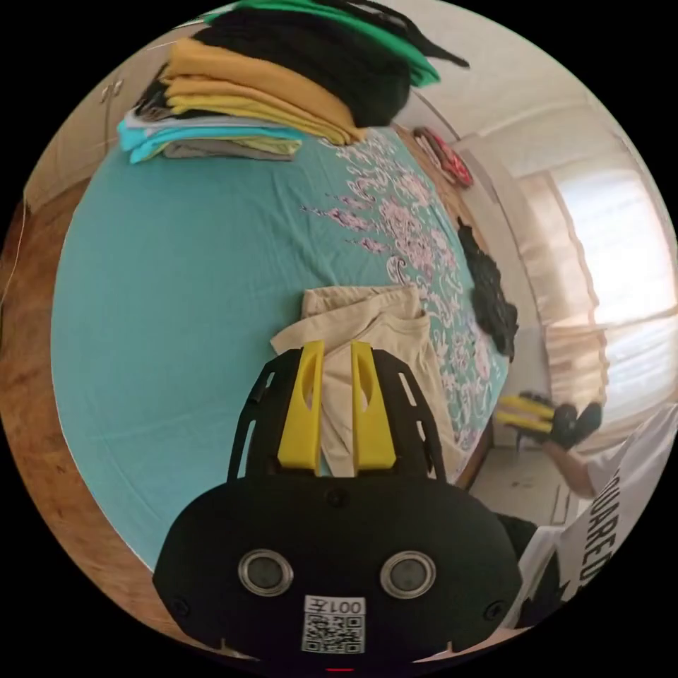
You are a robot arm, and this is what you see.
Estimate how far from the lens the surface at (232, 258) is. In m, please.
About 0.169 m.
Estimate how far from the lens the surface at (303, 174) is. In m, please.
About 0.246 m.
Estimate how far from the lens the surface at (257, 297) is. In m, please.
About 0.178 m.
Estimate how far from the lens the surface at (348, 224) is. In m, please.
About 0.275 m.
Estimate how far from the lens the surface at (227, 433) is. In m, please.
About 0.140 m.
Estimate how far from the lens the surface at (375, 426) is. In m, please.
About 0.074 m.
